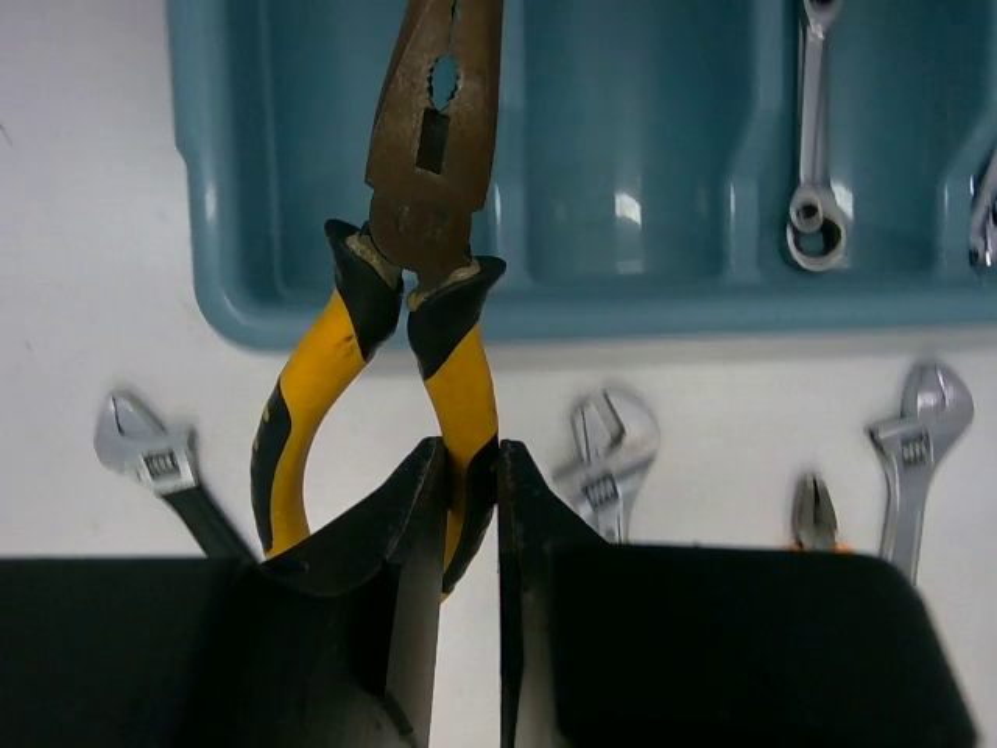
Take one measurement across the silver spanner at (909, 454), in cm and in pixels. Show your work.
True span ≈ 11.2 cm
Edge pixels: (883, 530), (941, 364)
Span in the image = √((941 - 883)² + (530 - 364)²) = 176 px
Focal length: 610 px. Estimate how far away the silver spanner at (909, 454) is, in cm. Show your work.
Distance = focal length × true span / span in the image = 610 × 11.2 / 176 = 38.8 cm
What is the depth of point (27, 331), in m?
0.328
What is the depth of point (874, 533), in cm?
39.2
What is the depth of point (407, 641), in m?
0.083
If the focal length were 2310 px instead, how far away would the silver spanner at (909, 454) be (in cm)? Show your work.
Distance = focal length × true span / span in the image = 2310 × 11.2 / 176 = 147.0 cm
